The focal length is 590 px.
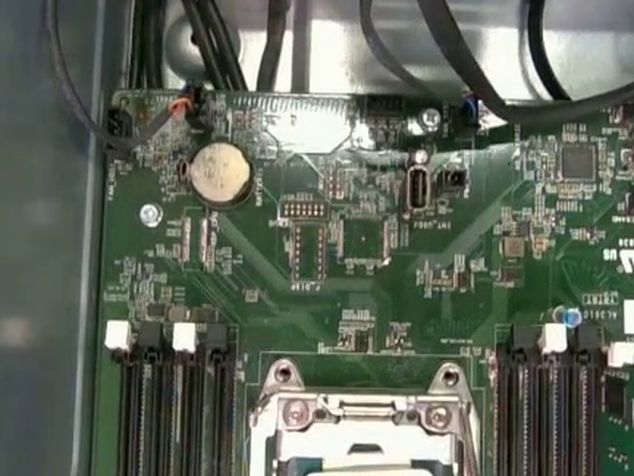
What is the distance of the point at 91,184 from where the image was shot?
0.20m

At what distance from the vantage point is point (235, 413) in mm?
191

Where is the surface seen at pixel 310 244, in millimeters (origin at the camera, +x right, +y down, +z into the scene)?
(-2, 2, 199)

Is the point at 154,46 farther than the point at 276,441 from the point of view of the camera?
Yes

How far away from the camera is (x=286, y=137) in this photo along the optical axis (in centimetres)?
20.4

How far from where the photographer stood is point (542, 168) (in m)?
0.20

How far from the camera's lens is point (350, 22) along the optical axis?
223mm

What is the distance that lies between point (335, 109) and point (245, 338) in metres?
0.08

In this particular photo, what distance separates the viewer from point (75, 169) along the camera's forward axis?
0.19 meters

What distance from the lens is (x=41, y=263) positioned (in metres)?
0.17

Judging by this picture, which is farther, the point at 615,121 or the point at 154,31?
the point at 154,31

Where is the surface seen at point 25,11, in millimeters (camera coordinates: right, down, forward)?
(-76, -59, 158)

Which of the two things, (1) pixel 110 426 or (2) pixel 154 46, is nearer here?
(1) pixel 110 426

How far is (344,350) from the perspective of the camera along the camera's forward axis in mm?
194

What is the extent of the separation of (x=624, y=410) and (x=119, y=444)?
158 mm

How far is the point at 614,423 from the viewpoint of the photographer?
174 mm

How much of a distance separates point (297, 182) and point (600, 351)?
0.375 ft

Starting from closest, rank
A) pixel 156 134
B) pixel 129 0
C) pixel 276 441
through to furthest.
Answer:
pixel 276 441 < pixel 156 134 < pixel 129 0

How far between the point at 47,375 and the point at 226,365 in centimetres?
5.3

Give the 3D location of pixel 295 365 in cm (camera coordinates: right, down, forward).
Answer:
(-0.7, 4.2, 19.3)

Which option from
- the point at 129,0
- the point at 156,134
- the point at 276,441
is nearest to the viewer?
the point at 276,441

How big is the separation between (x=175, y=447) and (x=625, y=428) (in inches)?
5.57

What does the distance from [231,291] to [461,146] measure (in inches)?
3.68
